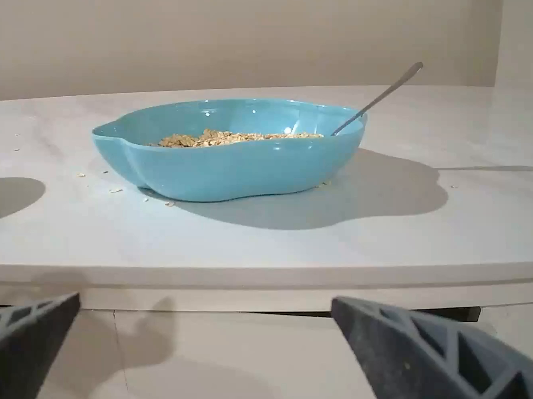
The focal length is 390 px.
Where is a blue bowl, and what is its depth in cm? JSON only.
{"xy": [257, 165], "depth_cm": 26.8}
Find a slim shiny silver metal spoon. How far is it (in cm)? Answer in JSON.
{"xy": [417, 66], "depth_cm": 106.1}
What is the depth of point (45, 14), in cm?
107.5
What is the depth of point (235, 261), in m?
0.218
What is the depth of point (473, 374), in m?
0.070
